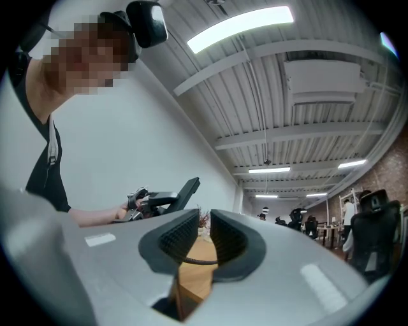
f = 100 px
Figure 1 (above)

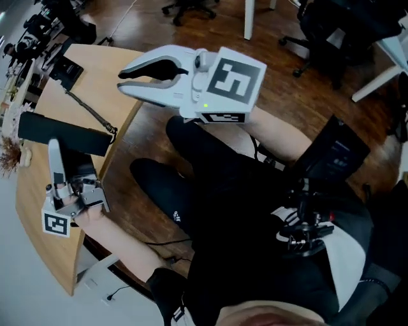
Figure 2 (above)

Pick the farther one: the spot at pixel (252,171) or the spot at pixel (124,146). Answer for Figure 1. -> the spot at pixel (252,171)
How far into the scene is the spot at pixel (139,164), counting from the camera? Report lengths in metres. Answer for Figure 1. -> 1.23m
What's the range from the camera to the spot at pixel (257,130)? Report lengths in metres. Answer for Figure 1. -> 2.23m
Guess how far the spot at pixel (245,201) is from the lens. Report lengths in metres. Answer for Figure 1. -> 4.96m
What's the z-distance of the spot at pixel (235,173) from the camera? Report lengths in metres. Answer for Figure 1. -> 4.01m
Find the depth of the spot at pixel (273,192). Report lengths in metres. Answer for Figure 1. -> 5.00m
